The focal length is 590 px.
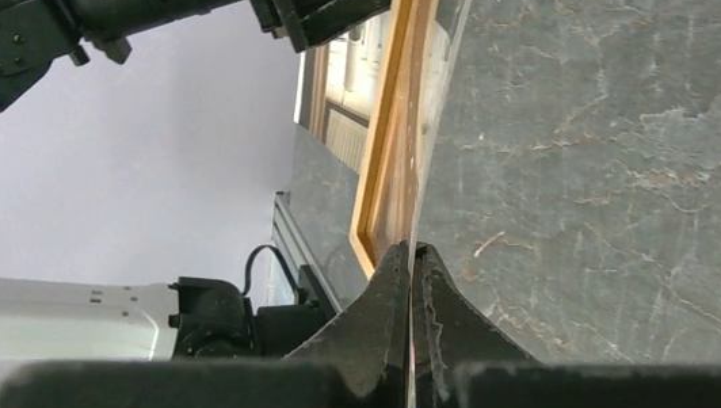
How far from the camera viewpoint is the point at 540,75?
10.57 inches

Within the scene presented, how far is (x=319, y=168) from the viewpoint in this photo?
25.68 inches

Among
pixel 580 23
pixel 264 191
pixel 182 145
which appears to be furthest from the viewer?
pixel 264 191

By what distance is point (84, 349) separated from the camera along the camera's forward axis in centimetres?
50.8

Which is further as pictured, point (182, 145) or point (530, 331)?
point (182, 145)

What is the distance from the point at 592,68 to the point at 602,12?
0.89 inches

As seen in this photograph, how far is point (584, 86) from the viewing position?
0.781 feet

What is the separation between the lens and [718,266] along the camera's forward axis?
177mm

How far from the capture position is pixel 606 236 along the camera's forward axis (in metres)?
0.23

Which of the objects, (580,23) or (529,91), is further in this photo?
(529,91)

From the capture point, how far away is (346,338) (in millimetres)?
87

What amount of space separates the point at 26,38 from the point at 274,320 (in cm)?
32.1

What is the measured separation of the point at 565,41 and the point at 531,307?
0.407ft

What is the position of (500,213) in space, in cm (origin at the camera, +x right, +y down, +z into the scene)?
(7.4, 0.5, 30.1)

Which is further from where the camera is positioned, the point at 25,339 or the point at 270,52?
the point at 270,52

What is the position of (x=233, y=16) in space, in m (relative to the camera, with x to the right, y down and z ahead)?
(-0.163, -0.245, 0.778)

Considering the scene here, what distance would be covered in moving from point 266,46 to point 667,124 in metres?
0.68

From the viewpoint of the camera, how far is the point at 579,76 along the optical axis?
0.793ft

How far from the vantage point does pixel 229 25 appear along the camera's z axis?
780 mm

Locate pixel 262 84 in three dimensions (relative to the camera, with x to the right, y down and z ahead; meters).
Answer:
(-0.132, -0.165, 0.821)

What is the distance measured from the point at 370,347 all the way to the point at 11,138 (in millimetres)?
810

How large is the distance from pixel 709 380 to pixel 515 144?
266mm

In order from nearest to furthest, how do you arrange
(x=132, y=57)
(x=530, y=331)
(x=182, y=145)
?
1. (x=530, y=331)
2. (x=132, y=57)
3. (x=182, y=145)
